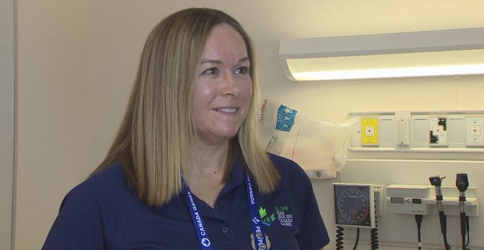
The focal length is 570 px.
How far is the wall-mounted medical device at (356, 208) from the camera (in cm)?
222.1
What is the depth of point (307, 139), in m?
2.289
